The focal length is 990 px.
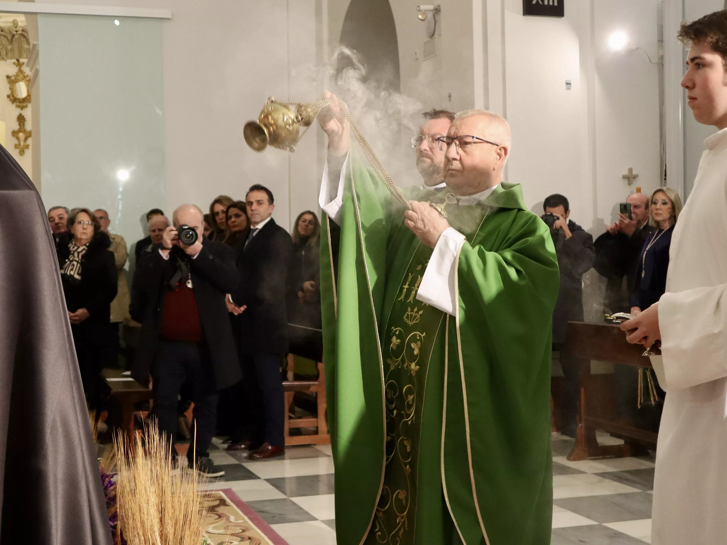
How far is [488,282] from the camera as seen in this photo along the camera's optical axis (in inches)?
111

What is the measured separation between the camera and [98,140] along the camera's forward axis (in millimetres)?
10052

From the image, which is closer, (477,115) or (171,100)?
(477,115)

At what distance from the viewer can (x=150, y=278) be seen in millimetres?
6485

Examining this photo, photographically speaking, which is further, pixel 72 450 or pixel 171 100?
pixel 171 100

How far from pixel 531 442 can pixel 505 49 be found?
5268 millimetres

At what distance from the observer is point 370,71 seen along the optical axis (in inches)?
443

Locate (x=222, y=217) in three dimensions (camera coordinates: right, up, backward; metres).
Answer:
(-1.24, 0.48, -8.66)

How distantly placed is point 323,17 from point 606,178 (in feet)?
14.9

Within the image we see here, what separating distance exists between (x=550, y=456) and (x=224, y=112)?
329 inches

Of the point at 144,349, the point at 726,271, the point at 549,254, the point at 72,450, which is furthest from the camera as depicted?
the point at 144,349

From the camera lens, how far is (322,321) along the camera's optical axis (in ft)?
10.5

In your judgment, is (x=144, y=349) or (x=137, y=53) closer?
(x=144, y=349)

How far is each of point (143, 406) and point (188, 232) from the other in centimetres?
165

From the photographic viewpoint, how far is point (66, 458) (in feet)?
6.27

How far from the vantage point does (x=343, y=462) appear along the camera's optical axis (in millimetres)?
2943

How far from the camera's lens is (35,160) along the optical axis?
405 inches

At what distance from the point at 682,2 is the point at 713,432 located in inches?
246

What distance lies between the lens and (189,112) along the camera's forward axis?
1064 centimetres

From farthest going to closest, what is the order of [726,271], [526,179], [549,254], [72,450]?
[526,179]
[549,254]
[726,271]
[72,450]

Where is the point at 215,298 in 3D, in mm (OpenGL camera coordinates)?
(-966, -169, -6456)

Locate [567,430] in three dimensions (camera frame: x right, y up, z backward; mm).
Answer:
(1564, -1206, -7597)

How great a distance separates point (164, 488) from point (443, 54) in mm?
5854
